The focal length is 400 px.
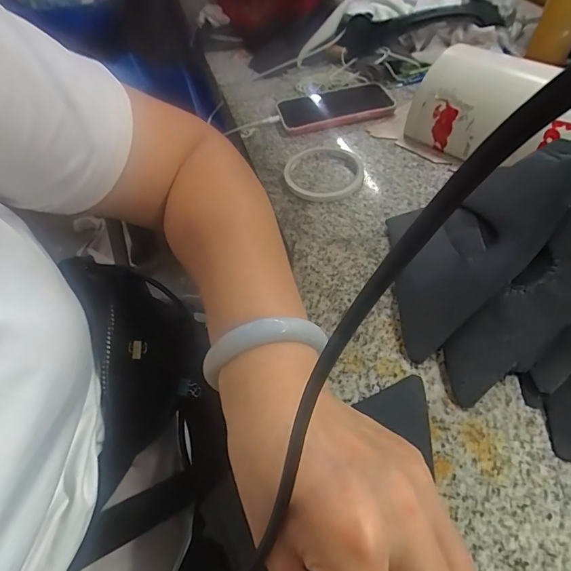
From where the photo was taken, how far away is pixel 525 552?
196 millimetres

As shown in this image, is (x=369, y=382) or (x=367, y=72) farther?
(x=367, y=72)

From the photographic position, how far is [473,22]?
589 millimetres

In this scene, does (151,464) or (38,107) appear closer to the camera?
(38,107)

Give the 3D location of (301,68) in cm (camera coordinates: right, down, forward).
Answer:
(2.5, -33.7, 62.7)

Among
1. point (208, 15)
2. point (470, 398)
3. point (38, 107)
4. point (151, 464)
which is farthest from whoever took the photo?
point (208, 15)

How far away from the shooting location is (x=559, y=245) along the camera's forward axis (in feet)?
0.77

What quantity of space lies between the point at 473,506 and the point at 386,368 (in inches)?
3.39

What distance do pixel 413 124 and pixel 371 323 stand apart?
34.0 centimetres

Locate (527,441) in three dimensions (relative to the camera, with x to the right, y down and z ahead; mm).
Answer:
(136, 88, 227)

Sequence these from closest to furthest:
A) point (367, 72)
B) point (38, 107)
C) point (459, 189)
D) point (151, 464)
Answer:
point (459, 189) → point (38, 107) → point (151, 464) → point (367, 72)

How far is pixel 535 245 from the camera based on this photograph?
0.24 meters

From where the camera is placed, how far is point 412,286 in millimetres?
289

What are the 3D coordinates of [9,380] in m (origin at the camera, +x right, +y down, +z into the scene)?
(-0.136, 0.047, 0.199)

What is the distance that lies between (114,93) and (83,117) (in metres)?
0.03

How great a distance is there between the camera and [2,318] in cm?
20.0

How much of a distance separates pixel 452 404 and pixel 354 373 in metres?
0.06

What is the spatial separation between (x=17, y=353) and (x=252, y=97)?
0.51 meters

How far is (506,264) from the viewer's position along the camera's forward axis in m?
0.25

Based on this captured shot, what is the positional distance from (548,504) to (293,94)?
55.2 cm

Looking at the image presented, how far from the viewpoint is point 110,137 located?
0.806 feet

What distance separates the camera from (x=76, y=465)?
10.16 inches
